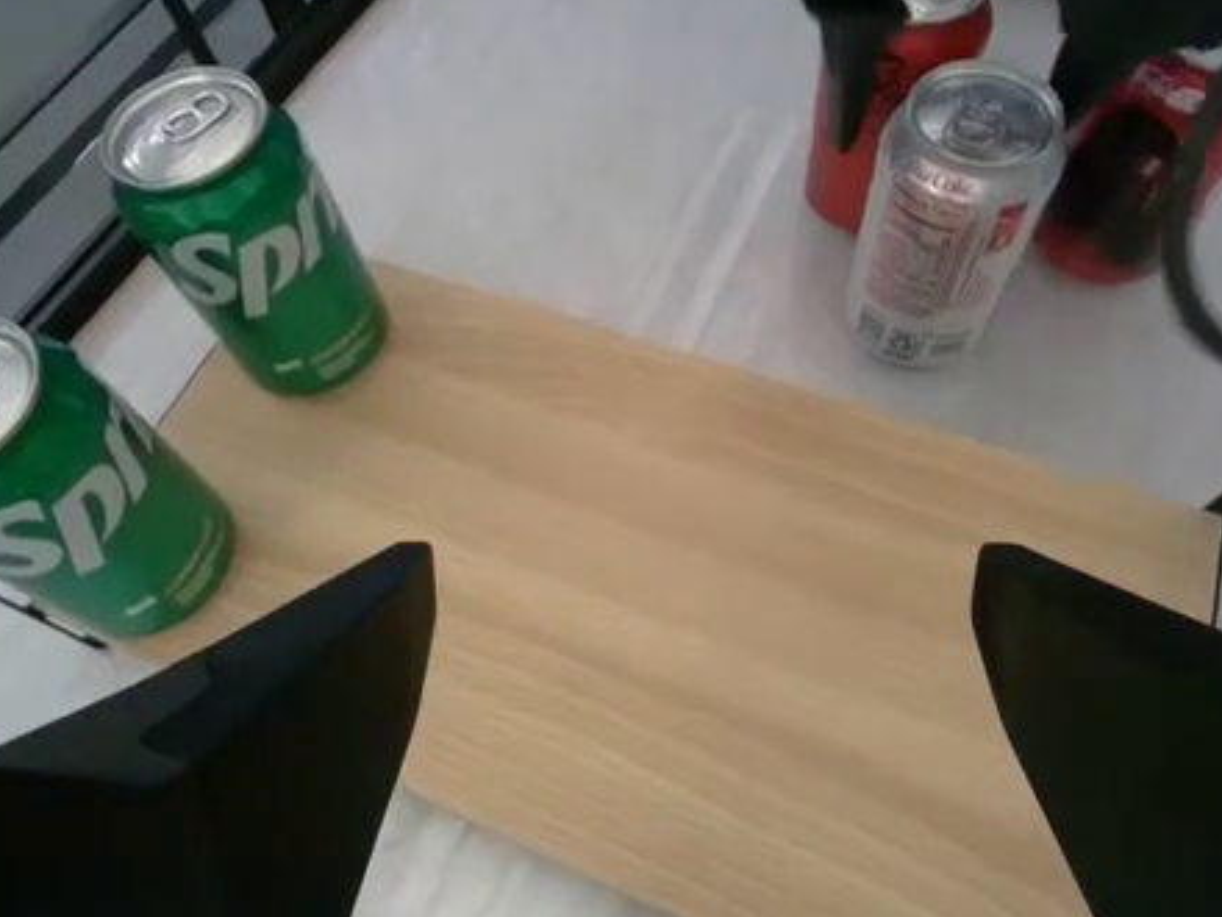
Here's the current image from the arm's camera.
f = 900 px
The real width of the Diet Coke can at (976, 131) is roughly 6.2 cm.
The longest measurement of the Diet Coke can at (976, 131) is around 12.8 cm.
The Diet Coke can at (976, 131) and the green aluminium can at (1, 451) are 33.4 cm apart.
